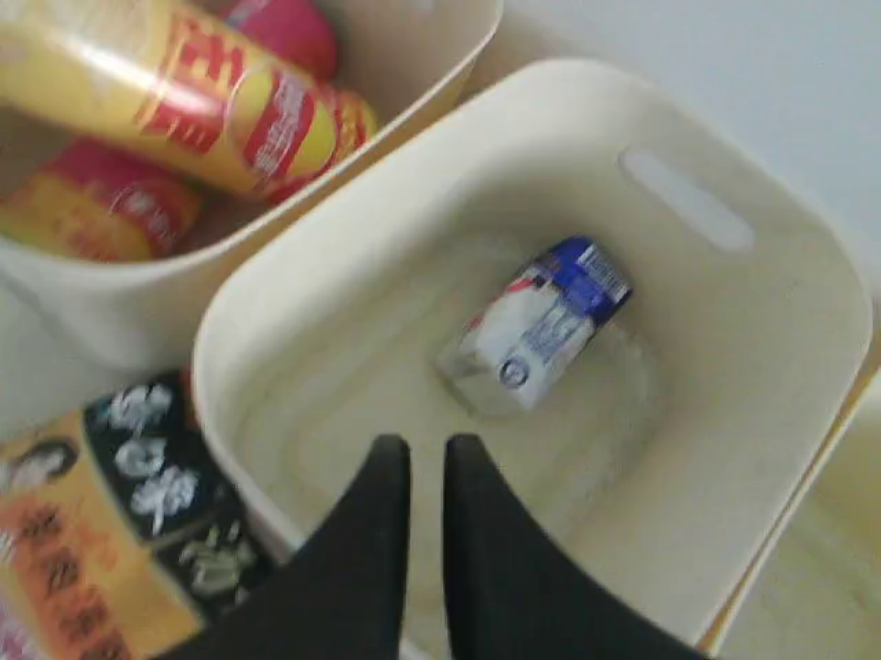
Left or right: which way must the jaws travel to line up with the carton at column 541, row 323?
right
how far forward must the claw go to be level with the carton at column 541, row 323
roughly 20.1cm
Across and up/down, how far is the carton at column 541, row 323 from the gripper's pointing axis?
5.3cm right and 5.3cm down
